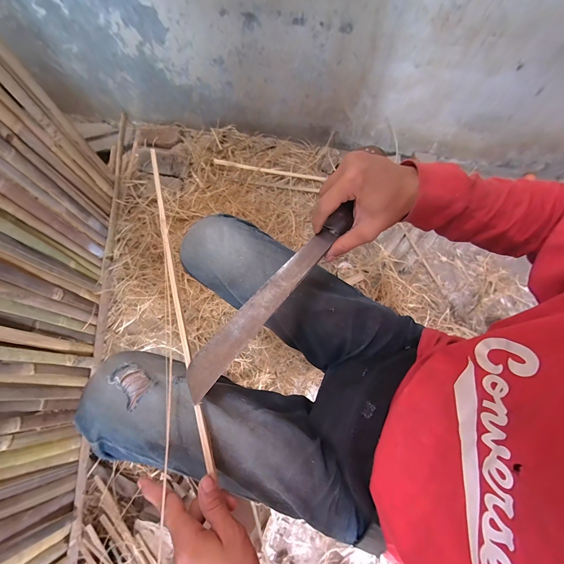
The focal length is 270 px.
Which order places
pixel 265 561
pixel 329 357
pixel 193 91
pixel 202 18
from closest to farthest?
1. pixel 329 357
2. pixel 265 561
3. pixel 202 18
4. pixel 193 91

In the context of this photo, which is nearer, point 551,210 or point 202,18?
point 551,210

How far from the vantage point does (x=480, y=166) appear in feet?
3.52

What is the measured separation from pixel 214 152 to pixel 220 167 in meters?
0.06

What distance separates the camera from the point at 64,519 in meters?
0.62

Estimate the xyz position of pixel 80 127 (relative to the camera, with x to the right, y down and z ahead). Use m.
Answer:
(-0.888, -0.683, 1.199)

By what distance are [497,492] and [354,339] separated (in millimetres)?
226

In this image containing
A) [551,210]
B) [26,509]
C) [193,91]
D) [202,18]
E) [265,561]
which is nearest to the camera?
[551,210]

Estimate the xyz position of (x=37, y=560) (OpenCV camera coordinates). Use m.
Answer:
(-0.494, 0.564, 0.549)

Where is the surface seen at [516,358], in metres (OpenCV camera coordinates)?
(0.252, 0.082, 0.292)

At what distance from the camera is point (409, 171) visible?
317mm

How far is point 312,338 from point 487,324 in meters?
0.71

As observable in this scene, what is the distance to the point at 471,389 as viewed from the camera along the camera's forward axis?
0.33 meters

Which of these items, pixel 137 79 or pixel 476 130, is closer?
pixel 476 130

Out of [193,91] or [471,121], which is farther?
[193,91]

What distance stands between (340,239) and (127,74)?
1.22 m

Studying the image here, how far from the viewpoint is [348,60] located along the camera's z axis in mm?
852

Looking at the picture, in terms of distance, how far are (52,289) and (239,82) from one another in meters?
0.91

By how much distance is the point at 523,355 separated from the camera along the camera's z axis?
28.6 cm

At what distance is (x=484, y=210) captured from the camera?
326 mm

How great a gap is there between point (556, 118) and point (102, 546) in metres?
1.75

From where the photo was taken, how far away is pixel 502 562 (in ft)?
0.74

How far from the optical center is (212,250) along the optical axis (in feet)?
1.35
